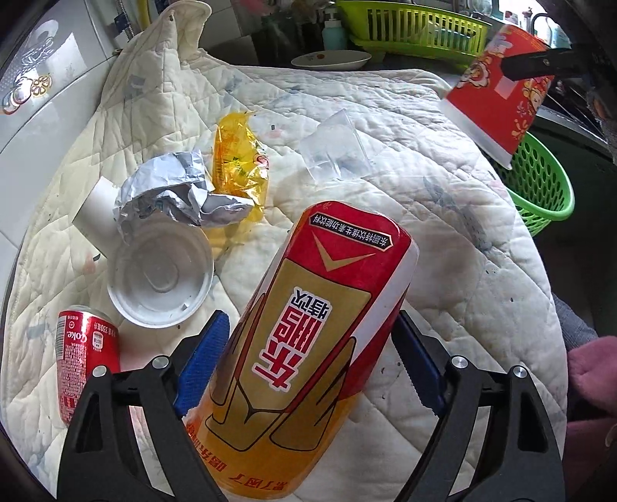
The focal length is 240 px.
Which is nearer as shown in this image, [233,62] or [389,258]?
[389,258]

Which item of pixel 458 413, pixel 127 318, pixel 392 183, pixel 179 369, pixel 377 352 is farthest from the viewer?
pixel 392 183

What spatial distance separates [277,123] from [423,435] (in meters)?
0.357

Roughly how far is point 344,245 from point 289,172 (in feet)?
0.517

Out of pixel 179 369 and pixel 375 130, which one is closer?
pixel 179 369

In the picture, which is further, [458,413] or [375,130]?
[375,130]

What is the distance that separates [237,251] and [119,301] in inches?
4.17

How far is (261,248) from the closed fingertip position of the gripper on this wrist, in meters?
0.075

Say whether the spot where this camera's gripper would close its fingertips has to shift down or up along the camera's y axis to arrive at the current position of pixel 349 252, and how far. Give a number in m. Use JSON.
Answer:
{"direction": "up", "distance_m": 0.034}

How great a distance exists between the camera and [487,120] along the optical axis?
0.114 metres

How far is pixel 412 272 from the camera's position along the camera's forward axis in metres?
0.094

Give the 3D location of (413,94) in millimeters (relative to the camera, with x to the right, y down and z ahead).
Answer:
(165, -247, 295)

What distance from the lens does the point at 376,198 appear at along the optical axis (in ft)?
0.636

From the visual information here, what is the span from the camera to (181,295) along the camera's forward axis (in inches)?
6.58

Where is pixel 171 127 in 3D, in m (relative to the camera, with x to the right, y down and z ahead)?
(-0.195, -0.171, 0.260)

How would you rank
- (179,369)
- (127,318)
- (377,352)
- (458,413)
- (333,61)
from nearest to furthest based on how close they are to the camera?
(458,413), (179,369), (377,352), (127,318), (333,61)

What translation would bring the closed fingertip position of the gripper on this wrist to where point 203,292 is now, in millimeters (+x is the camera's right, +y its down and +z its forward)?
(-82, -2, 37)

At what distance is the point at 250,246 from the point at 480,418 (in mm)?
213

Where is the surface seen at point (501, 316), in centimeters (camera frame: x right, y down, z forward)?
(13.7, 4.7, 12.4)

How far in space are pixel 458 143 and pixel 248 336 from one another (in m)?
0.292

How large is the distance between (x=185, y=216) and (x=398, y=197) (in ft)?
0.547

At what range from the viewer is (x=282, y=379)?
0.080 m

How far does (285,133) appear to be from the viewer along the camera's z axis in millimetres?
270

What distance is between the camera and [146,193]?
0.424ft

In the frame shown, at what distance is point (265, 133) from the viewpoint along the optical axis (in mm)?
279

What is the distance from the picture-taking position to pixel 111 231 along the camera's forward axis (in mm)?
146

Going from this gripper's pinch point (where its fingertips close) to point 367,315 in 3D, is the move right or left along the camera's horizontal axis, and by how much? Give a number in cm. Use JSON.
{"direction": "right", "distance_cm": 2.2}
